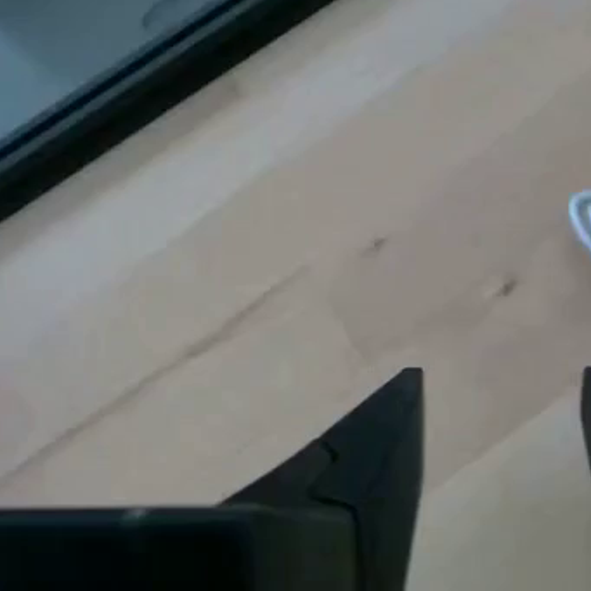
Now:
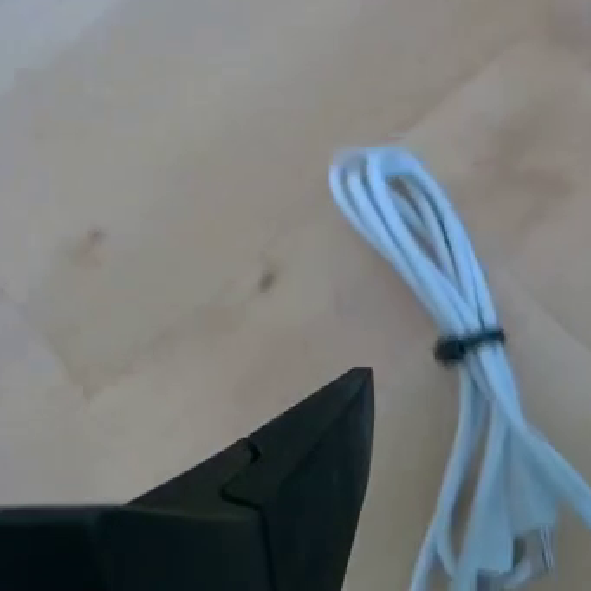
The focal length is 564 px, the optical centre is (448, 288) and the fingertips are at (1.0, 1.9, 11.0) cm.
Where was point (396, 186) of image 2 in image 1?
out of view
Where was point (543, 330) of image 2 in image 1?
out of view
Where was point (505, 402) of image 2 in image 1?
out of view
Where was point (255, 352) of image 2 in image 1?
[494, 344]
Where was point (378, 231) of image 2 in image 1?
out of view
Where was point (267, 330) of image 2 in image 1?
[505, 327]
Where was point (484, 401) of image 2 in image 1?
out of view
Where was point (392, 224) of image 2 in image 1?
out of view
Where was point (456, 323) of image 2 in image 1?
out of view
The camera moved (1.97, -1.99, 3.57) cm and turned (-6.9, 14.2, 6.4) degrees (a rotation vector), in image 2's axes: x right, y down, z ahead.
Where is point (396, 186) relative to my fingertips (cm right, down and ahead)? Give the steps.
Same point in image 1: out of view, so can't triangulate
Estimated depth ~ 14.8 cm
Right of the camera = (x - centre x) * depth / focal length = (396 - 448) * 14.8 / 564 = -1.4 cm
Down from the camera = (y - centre y) * depth / focal length = (186 - 288) * 14.8 / 564 = -2.7 cm
Offset = (right, down, depth) - fingertips = (-1.4, -2.7, 14.8) - (1.0, 1.9, 11.0) = (-2.4, -4.6, 3.8) cm
Is that point where the fingertips would close? no
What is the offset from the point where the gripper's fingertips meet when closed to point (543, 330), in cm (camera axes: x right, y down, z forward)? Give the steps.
Same point in image 1: out of view, so can't triangulate
Estimated depth ~ 14.6 cm
Right of the camera = (x - centre x) * depth / focal length = (543 - 448) * 14.6 / 564 = 2.5 cm
Down from the camera = (y - centre y) * depth / focal length = (330 - 288) * 14.6 / 564 = 1.1 cm
Offset = (right, down, depth) - fingertips = (2.5, 1.1, 14.6) - (1.0, 1.9, 11.0) = (1.5, -0.8, 3.6) cm
Is that point where the fingertips would close? no
